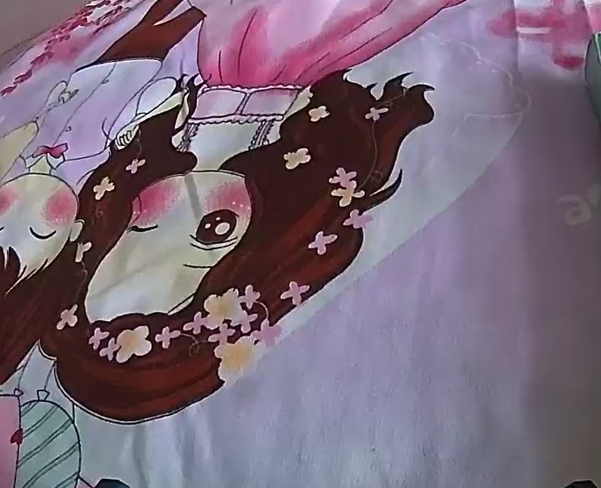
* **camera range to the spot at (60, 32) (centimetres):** 42
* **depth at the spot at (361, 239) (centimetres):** 19
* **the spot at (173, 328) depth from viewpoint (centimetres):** 19
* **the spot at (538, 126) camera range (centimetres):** 20
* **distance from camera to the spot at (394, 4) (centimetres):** 29
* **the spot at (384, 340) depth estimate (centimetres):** 16
